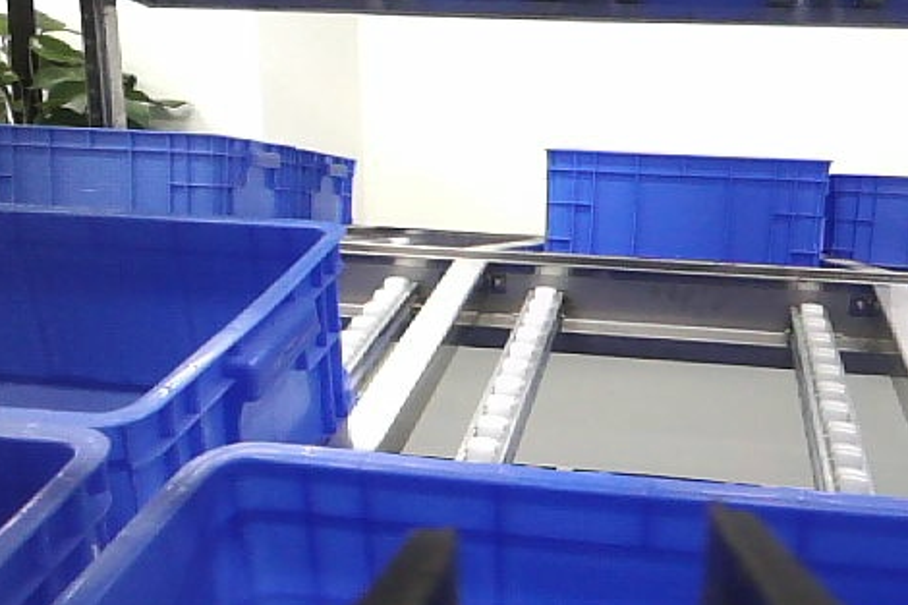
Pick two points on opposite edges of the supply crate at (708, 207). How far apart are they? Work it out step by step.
Actual span ≈ 39.0 cm
Opposite edges: (549, 200), (823, 214)
Apparent span = sqrt((823 - 549)^2 + (214 - 200)^2) = 274 px
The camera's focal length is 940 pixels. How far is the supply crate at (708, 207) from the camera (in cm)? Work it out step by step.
Distance = focal length * actual span / apparent span = 940 * 39.0 / 274 = 133.8 cm
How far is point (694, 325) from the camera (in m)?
1.06
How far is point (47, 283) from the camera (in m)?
0.79
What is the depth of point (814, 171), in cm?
133.1
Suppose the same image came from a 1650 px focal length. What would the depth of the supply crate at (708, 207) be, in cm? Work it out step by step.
Distance = focal length * actual span / apparent span = 1650 * 39.0 / 274 = 234.9 cm
